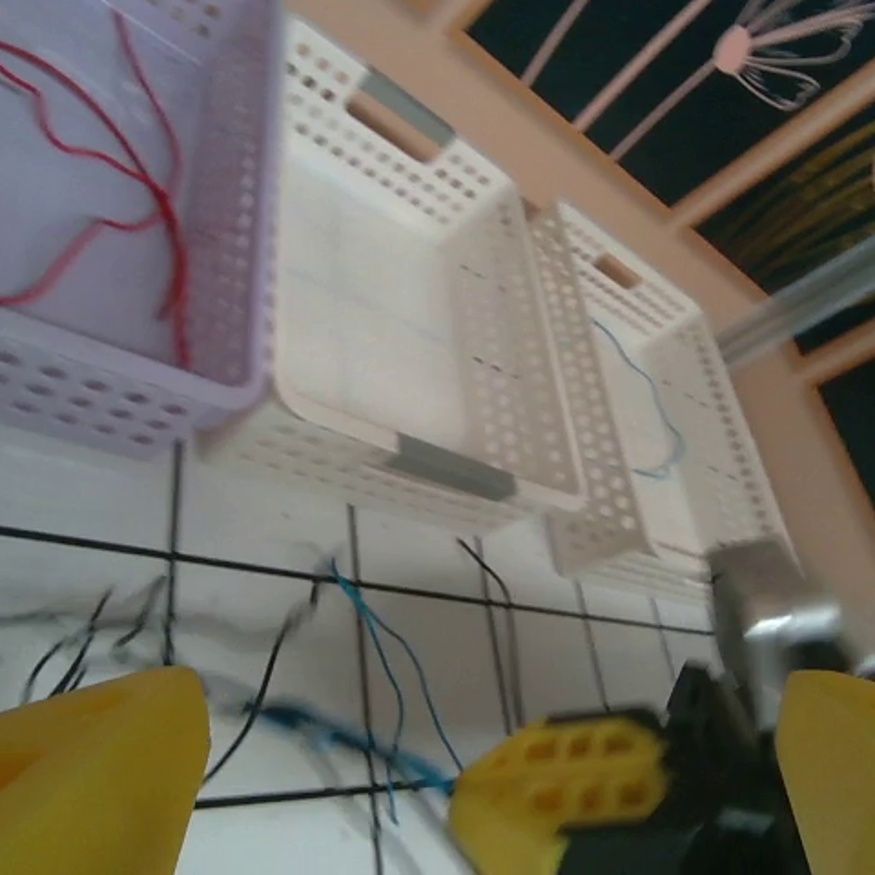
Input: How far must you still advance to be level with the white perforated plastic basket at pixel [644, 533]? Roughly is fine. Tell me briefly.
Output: Roughly 32cm ahead of the tips.
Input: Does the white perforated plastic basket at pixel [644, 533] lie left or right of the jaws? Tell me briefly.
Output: That's right.
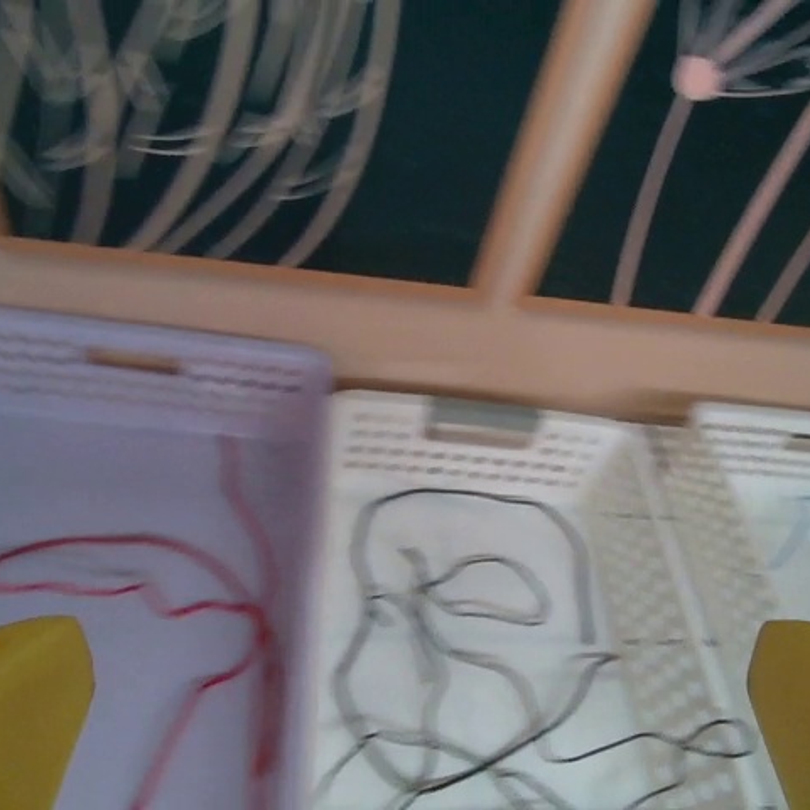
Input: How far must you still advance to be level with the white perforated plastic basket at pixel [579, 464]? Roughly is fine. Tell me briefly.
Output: Roughly 34cm ahead of the tips.
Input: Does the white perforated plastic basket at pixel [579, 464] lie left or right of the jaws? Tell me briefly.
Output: That's right.
